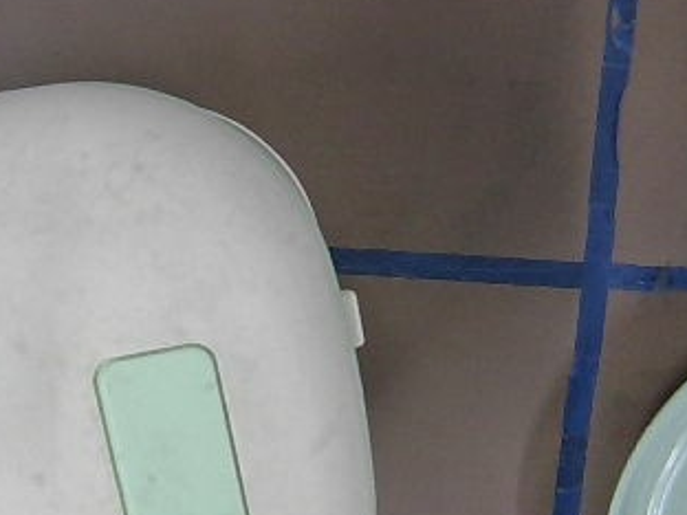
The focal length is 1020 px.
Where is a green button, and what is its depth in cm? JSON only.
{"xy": [161, 399], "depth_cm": 21.1}
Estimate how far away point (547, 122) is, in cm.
37.4
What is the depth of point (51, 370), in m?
0.21
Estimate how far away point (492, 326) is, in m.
0.39
